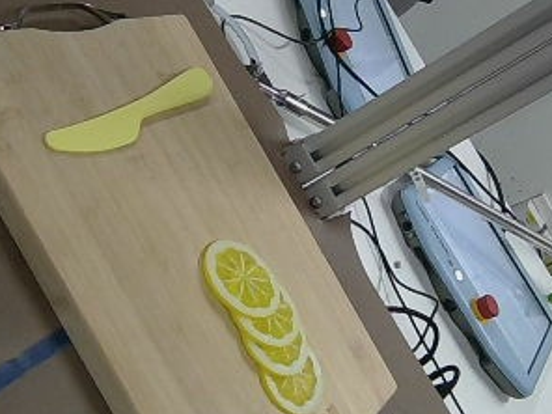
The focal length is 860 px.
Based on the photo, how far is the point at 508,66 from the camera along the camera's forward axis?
0.593 metres

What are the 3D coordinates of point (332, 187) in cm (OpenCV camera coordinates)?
(4.5, -1.6, 68.5)

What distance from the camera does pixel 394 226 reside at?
1023 mm

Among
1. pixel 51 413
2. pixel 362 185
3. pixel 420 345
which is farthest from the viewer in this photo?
pixel 420 345

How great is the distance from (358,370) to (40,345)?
0.829 ft

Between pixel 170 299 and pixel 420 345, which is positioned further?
pixel 420 345

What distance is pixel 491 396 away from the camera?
3.349ft

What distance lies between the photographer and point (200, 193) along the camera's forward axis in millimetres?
578

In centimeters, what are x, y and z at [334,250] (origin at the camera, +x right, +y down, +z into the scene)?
(4.7, 3.5, 68.5)

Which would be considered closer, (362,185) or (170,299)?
(170,299)

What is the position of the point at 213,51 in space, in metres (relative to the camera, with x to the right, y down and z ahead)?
(-0.049, -0.124, 0.691)

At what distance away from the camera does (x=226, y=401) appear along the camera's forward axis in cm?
50.9

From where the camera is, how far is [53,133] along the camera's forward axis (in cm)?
49.8

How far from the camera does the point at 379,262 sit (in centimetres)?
95.7

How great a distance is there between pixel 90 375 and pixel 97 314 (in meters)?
0.033

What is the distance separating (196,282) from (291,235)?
0.118 metres

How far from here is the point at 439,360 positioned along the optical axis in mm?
966

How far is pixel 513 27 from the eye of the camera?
0.582 m

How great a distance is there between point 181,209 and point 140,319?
92 millimetres

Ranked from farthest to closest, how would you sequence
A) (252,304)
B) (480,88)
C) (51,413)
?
(480,88) > (252,304) > (51,413)

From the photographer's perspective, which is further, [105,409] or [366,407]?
[366,407]

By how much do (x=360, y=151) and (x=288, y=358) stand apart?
18.8 cm

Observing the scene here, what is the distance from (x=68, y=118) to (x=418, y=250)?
601 millimetres
